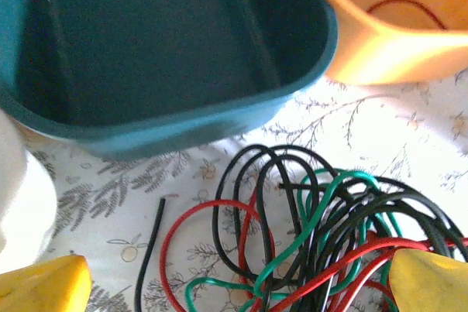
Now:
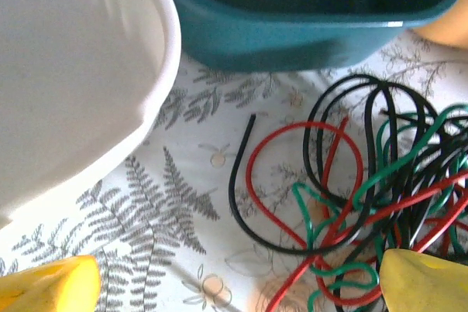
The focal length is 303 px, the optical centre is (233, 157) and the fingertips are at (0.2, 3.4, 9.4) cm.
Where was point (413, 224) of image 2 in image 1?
out of view
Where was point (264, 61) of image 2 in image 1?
[167, 144]
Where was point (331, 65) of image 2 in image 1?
[235, 133]
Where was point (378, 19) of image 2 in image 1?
[253, 102]
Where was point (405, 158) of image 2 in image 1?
[302, 236]
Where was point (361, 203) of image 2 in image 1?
[263, 293]
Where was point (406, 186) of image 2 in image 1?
[308, 268]
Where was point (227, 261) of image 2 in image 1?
out of view
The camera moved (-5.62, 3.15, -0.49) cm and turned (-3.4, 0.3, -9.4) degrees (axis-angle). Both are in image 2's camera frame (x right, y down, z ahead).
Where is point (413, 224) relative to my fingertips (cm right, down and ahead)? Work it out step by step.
In image 1: out of view, so can't triangulate
Depth by eye ≈ 13.2 cm
Right of the camera = (x − centre x) × depth ÷ focal length = (413 − 233) × 13.2 ÷ 303 = 7.8 cm
Down from the camera = (y − centre y) × depth ÷ focal length = (224 − 157) × 13.2 ÷ 303 = 2.9 cm
From the fingertips = (right, down, depth) − fingertips = (7.8, 2.9, 13.2) − (0.2, 3.4, 9.4) = (7.6, -0.5, 3.8) cm
Between the fingers? no
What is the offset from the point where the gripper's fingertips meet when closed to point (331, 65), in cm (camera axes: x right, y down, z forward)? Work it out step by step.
In image 1: (235, 133)
Lens distortion: small
Without the rotation = (235, 133) rotated by (3.4, -0.3, 9.4) degrees = (239, 115)
Parallax in x = 239 − 331 = -92 px
Pixels from centre = 239 − 233 = 6 px
Depth = (focal length × move right − pixels from centre × move ahead) ÷ parallax = (303 × (-5.62) − 6 × (-0.49)) ÷ (-92) = (-1702.86 − (-2.94)) ÷ (-92) = -1699.92 ÷ (-92) = 18.5 cm
Right of the camera = (x − centre x) × depth ÷ focal length = (331 − 233) × 18.5 ÷ 303 = 6.0 cm
Down from the camera = (y − centre y) × depth ÷ focal length = (65 − 157) × 18.5 ÷ 303 = -5.6 cm
From the fingertips = (right, down, depth) − fingertips = (6.0, -5.6, 18.5) − (0.2, 3.4, 9.4) = (5.8, -9.0, 9.1) cm
Between the fingers? no
